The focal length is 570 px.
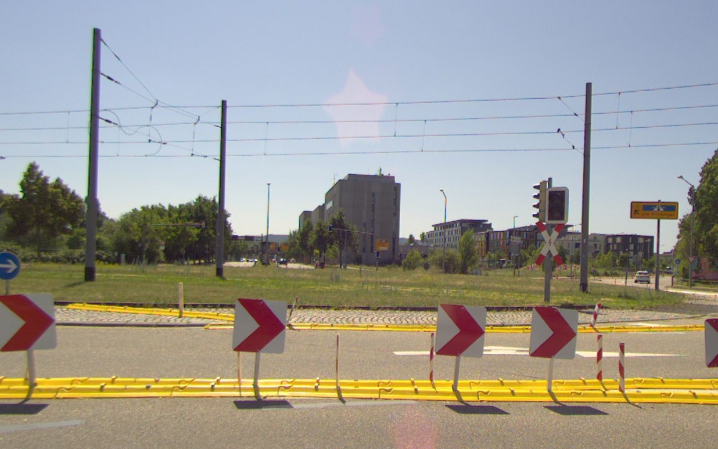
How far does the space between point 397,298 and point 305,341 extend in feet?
24.0

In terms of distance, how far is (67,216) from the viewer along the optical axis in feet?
215

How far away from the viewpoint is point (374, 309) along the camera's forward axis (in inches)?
452

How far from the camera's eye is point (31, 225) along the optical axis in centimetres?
6271

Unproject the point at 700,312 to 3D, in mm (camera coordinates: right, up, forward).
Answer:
(9012, -2212, 14289)

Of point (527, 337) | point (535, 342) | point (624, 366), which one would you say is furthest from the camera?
point (527, 337)

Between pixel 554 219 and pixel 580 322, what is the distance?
1071 cm

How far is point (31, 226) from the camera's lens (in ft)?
207

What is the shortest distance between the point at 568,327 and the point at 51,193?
2611 inches

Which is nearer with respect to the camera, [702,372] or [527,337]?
[702,372]

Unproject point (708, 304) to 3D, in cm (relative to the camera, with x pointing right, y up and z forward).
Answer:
(1098, -239, 1698)

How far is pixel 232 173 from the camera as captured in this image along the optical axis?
3007cm

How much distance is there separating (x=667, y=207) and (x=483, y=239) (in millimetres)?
53820

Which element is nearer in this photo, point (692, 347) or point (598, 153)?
point (692, 347)

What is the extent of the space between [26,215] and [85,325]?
64.6m

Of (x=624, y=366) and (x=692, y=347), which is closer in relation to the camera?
(x=624, y=366)

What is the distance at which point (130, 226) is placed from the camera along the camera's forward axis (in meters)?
83.0

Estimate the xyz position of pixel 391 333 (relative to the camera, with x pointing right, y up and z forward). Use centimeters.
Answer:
(52, -166, 892)

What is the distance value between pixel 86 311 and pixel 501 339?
405 centimetres

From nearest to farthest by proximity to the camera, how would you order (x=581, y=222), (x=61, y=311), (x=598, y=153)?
(x=61, y=311) → (x=581, y=222) → (x=598, y=153)

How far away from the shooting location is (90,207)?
66025 mm

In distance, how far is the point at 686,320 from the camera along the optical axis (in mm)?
11615

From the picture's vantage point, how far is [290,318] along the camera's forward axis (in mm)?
5809
